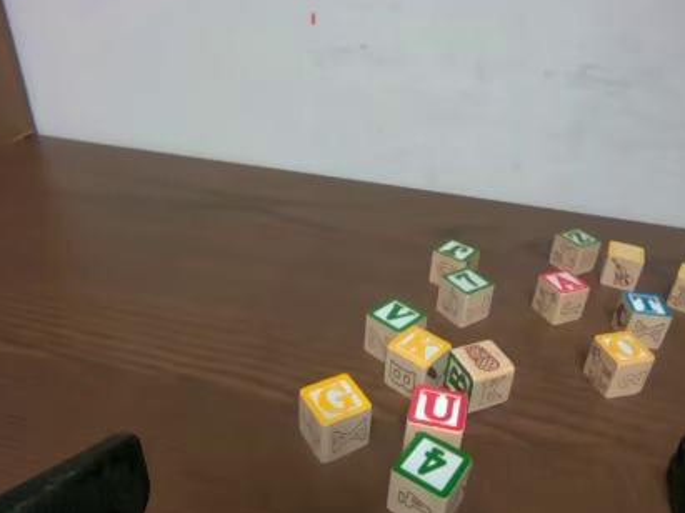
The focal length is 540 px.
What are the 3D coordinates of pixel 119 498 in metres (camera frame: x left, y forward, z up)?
(0.036, 0.090, -0.039)

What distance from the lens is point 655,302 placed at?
0.379m

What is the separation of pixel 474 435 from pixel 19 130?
2.140 ft

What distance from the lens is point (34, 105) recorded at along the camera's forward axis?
27.54 inches

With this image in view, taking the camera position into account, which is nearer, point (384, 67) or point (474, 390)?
point (474, 390)

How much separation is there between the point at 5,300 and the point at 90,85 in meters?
0.346

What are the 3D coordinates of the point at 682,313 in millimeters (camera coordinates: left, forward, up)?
(-283, 420, -48)

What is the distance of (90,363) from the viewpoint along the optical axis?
356 mm

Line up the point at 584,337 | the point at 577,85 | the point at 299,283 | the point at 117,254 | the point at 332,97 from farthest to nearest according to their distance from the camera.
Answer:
1. the point at 332,97
2. the point at 577,85
3. the point at 117,254
4. the point at 299,283
5. the point at 584,337

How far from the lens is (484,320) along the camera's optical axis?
1.327ft

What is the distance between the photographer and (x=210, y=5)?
0.589m

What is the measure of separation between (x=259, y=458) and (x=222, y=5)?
0.477 m

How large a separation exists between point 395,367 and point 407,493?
9.2 cm

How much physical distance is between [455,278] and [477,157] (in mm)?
238

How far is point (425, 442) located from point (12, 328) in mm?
290

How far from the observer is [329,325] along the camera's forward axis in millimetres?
396

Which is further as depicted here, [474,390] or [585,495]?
[474,390]

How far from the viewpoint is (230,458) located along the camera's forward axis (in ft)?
0.963

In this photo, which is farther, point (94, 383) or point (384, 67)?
point (384, 67)

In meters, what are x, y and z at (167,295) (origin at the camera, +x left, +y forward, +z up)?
(0.129, 0.422, -0.030)

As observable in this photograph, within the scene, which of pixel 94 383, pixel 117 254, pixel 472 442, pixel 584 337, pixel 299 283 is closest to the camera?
pixel 472 442

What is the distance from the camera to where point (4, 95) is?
0.669m

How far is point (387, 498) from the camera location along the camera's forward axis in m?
0.264
